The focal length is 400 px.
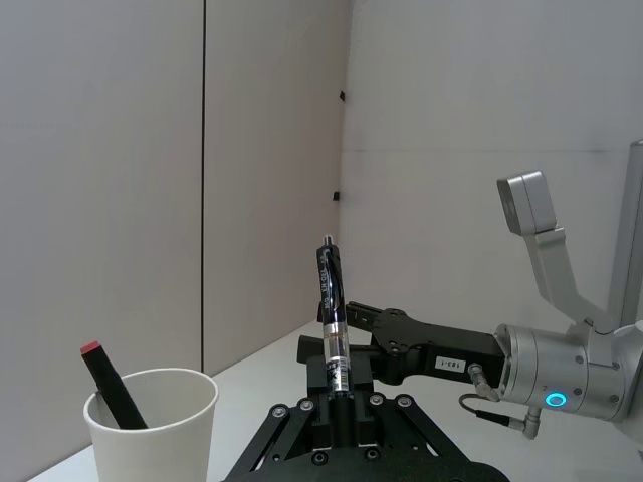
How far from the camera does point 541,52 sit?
655 mm

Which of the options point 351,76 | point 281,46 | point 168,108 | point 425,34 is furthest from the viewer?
point 351,76

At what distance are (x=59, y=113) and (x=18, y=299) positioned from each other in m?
0.160

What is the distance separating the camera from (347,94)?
813mm

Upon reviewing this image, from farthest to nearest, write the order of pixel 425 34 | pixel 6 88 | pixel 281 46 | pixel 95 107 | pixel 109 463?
1. pixel 425 34
2. pixel 281 46
3. pixel 95 107
4. pixel 6 88
5. pixel 109 463

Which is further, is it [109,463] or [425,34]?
[425,34]

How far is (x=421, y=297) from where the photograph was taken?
789 mm

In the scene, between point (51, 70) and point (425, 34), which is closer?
point (51, 70)

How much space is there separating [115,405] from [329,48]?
2.237 feet

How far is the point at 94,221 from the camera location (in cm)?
37.6

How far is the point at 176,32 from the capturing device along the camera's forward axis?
43.2 cm

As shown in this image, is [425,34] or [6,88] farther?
[425,34]

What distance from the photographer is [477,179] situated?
0.721 m

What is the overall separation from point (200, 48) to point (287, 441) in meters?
0.462

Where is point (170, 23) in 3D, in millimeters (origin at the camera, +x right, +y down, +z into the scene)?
(-165, -229, 424)

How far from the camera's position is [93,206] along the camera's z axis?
373 mm

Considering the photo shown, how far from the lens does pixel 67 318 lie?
363 mm

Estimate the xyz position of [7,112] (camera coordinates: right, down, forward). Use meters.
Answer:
(-0.244, -0.094, 0.303)

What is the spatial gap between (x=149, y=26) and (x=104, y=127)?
11.8cm

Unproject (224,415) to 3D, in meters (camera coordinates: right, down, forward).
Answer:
(-0.116, 0.212, 0.462)

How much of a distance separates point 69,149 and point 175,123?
0.126m

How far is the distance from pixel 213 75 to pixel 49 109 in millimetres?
207

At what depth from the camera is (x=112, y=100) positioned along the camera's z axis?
1.238ft
